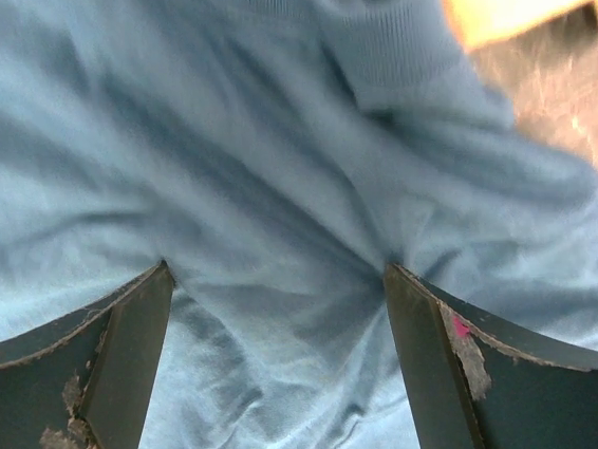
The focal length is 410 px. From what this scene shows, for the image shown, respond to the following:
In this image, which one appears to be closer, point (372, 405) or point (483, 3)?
point (483, 3)

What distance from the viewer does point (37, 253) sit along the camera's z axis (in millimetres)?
139

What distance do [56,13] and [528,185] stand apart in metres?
0.158

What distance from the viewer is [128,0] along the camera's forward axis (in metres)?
0.120

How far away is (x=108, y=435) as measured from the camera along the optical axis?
0.094 m

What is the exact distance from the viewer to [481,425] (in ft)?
0.265

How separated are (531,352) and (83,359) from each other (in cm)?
8.5

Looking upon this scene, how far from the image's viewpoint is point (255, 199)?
0.142 meters

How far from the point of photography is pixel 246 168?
13.9 cm

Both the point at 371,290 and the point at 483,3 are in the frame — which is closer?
the point at 483,3

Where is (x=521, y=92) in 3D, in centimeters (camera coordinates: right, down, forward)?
(7.4, -4.4, 13.9)

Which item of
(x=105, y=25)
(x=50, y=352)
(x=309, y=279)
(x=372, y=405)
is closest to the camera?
(x=50, y=352)

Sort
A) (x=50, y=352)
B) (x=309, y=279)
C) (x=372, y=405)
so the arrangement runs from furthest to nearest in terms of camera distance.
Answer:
(x=372, y=405)
(x=309, y=279)
(x=50, y=352)

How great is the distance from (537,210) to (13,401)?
0.488 ft

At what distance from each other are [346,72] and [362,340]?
0.330 feet

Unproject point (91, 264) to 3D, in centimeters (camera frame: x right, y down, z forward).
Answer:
(-7.2, 1.4, 14.0)

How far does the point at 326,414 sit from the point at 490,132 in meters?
0.127

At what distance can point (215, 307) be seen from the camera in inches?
6.07

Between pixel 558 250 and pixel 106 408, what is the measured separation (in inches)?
5.84

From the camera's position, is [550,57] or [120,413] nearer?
[120,413]

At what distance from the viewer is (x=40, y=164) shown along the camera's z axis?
131mm

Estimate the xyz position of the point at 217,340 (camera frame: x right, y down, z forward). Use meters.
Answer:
(-0.032, 0.046, 0.162)

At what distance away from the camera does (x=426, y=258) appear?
150mm
